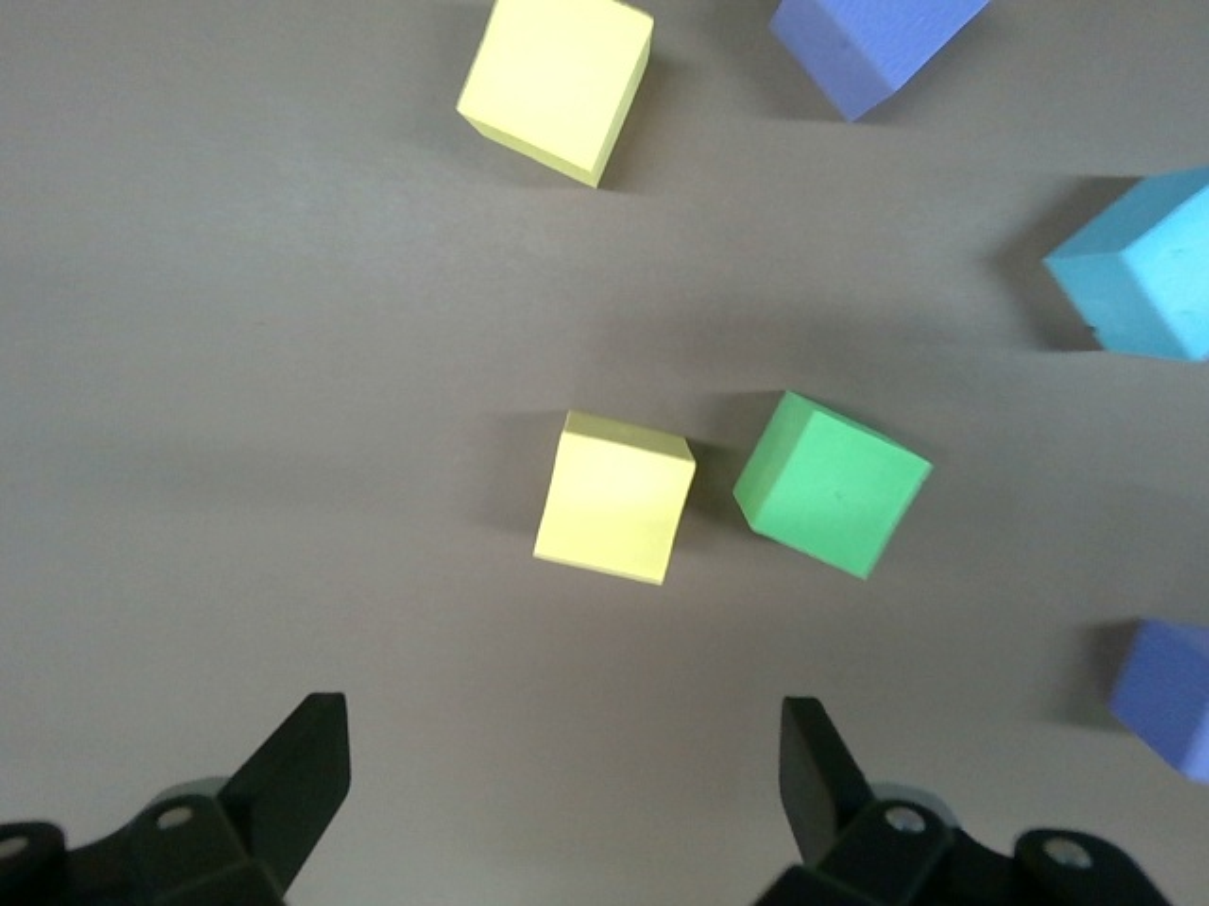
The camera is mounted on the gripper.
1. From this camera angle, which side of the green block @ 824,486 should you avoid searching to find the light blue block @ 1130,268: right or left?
Left.
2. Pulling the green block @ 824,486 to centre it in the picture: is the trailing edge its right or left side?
Right.
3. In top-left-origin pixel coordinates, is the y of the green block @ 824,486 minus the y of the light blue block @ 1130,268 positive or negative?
Positive.
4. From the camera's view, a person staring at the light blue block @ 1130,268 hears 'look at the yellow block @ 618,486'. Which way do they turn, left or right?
Left.
